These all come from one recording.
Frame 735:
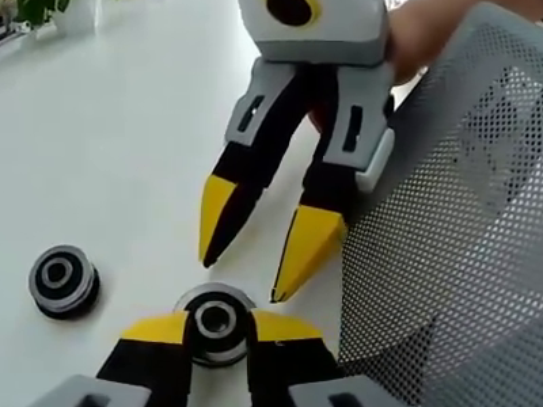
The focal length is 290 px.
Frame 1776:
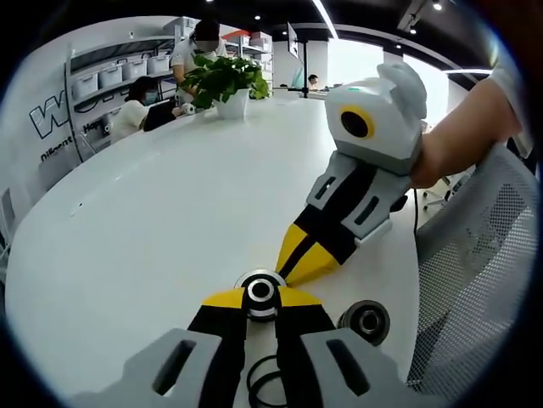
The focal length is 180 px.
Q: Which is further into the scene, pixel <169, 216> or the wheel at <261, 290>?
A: pixel <169, 216>
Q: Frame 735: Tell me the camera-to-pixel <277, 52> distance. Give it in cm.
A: 15 cm
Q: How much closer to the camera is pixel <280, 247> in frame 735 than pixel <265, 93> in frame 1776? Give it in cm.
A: 41 cm
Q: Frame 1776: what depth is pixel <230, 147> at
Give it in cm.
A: 40 cm
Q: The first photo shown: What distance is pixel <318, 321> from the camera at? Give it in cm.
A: 15 cm
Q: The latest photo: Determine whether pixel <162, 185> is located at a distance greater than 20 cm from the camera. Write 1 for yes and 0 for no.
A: 1
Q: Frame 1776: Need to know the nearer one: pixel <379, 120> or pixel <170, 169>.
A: pixel <379, 120>
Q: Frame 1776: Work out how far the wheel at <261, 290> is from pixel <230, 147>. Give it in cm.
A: 35 cm
